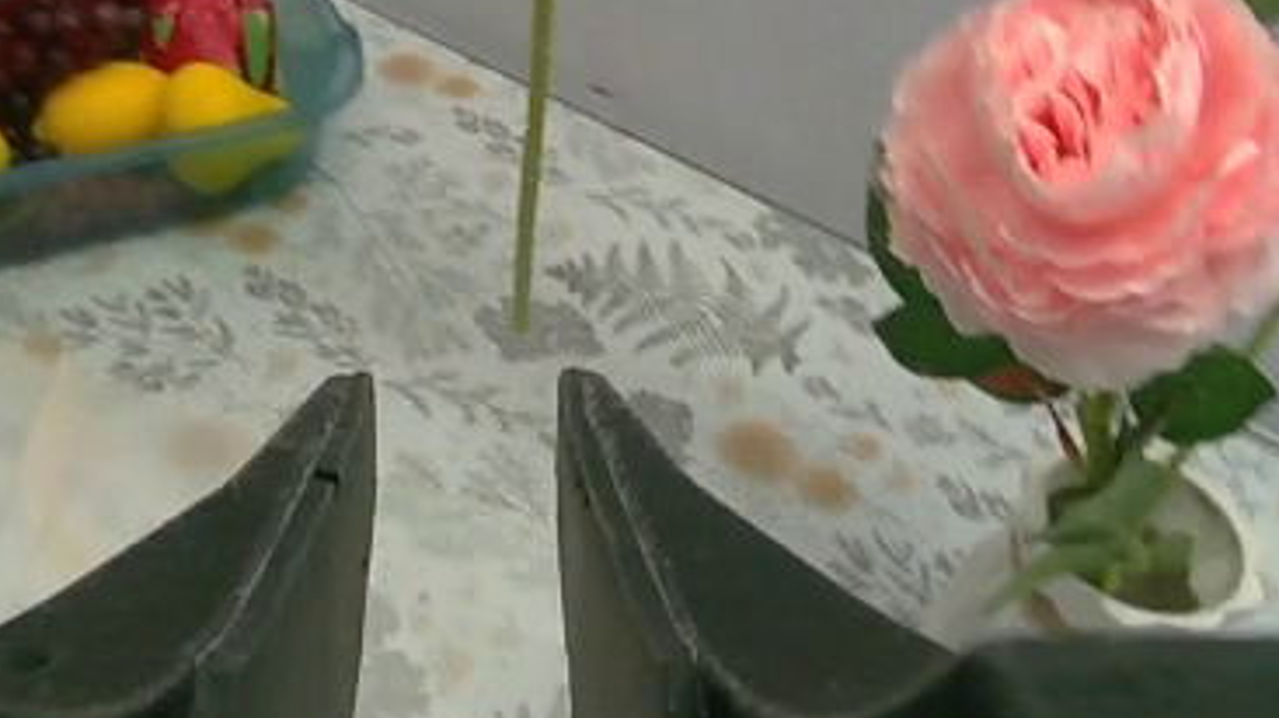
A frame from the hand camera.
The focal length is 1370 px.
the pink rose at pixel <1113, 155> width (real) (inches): 2.8
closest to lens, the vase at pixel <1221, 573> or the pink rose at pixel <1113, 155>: pink rose
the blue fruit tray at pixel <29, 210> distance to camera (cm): 77.9
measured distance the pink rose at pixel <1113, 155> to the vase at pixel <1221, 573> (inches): 9.1
